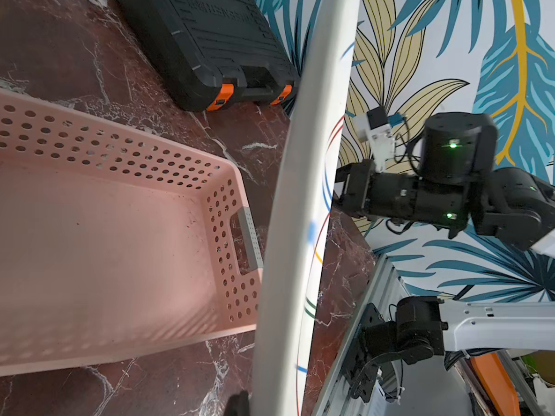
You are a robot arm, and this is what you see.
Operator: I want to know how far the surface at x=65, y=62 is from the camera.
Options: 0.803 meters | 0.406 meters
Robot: 0.406 meters
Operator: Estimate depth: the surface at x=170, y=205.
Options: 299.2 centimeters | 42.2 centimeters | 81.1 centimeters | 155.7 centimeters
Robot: 42.2 centimeters
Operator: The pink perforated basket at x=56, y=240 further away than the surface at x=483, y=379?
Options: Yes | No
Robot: No
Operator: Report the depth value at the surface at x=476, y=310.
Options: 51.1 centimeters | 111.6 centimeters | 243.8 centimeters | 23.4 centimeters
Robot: 51.1 centimeters
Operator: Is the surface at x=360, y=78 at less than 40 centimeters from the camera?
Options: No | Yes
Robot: No
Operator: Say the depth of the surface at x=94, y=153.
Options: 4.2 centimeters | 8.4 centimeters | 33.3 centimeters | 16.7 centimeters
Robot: 33.3 centimeters
